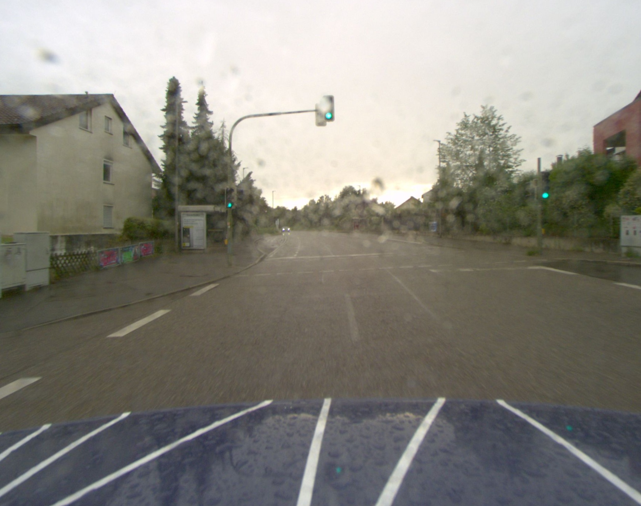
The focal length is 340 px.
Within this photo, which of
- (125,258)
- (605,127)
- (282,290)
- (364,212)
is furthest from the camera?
(364,212)

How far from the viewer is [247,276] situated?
11.7m

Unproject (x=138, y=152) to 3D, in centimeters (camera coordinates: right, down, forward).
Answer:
(-1272, -705, 2344)

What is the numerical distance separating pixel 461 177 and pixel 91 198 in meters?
25.6

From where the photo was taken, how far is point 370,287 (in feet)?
28.3

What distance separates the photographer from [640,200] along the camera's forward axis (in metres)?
12.0

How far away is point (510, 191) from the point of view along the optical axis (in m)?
21.4

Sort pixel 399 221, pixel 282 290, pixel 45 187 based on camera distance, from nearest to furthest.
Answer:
pixel 282 290 → pixel 45 187 → pixel 399 221

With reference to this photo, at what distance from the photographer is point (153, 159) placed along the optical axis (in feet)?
81.9

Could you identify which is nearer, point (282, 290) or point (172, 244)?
point (282, 290)

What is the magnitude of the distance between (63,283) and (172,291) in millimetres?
3916

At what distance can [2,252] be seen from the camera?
7.86 meters

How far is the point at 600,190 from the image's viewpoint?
1381 centimetres

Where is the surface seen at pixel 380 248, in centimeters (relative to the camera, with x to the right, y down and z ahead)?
(361, -30, 1988)

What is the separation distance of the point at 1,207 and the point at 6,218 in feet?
1.80

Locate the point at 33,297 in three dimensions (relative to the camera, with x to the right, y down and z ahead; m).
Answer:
(-7.11, 1.07, 8.64)

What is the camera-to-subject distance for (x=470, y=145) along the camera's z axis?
87.9 feet

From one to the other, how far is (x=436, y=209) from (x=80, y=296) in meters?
33.6

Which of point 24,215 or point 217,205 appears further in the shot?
point 217,205

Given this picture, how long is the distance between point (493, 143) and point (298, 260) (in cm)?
1936

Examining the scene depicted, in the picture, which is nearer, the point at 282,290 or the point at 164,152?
the point at 282,290

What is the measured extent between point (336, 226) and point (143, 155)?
5289 cm

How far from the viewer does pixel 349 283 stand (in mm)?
9370
